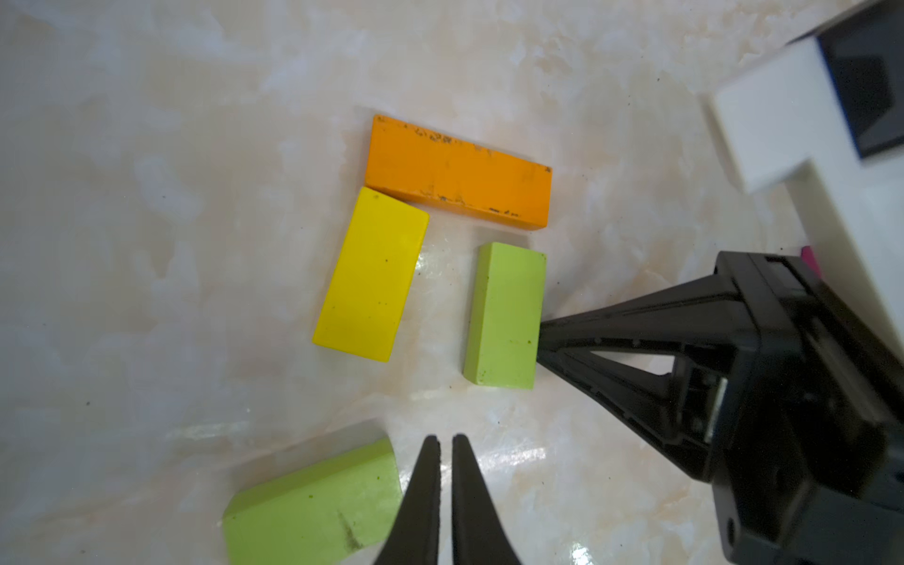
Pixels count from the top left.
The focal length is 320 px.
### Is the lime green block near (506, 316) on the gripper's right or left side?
Right.

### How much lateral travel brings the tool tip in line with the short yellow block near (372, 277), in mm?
30 millimeters left.

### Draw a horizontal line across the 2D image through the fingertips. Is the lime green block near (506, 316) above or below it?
Above.

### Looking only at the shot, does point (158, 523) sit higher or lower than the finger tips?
Lower.

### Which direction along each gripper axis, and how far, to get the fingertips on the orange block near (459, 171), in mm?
5 millimeters right, 64 millimeters up and 81 millimeters forward.

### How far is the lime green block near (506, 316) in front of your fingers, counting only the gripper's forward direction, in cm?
About 5.6 centimeters.

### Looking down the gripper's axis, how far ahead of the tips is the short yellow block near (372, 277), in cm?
About 4.9 centimeters.

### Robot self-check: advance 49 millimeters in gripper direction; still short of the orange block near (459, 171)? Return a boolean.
True

